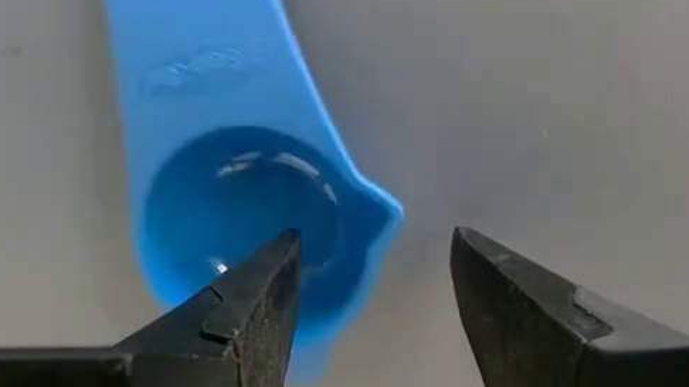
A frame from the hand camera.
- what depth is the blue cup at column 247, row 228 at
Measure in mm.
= 127
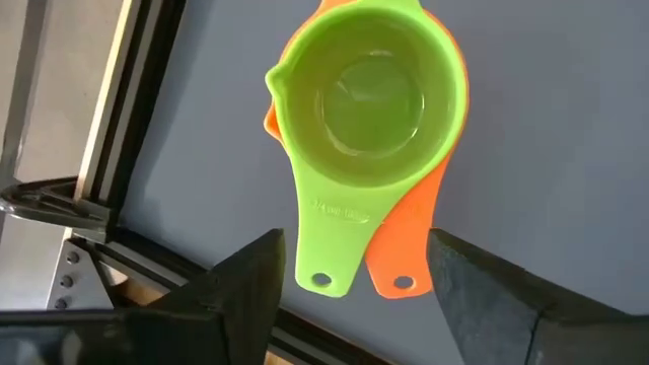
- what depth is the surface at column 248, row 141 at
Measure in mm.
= 225
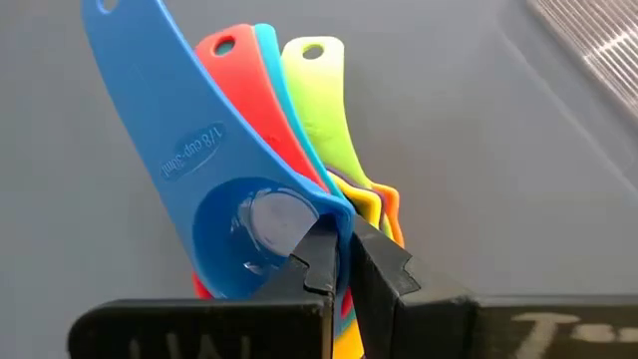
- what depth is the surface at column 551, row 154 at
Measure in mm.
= 162
